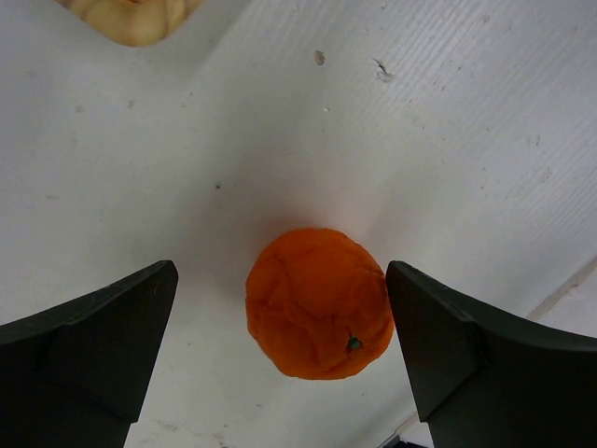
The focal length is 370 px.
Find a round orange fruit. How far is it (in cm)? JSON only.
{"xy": [319, 316], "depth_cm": 13.8}
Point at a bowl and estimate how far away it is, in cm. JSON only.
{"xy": [130, 19], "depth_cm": 9.5}
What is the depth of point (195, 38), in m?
0.138
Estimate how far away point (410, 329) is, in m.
0.120
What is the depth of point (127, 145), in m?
0.154
